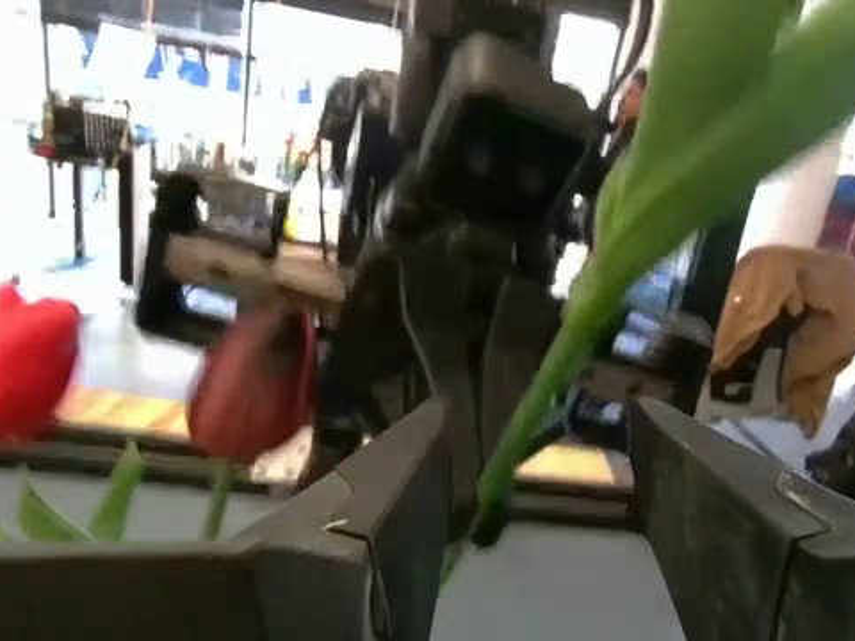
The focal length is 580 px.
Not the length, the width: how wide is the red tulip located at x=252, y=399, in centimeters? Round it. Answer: Something like 3 cm.
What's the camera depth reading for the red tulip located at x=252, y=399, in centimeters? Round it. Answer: Roughly 16 cm from the viewpoint.
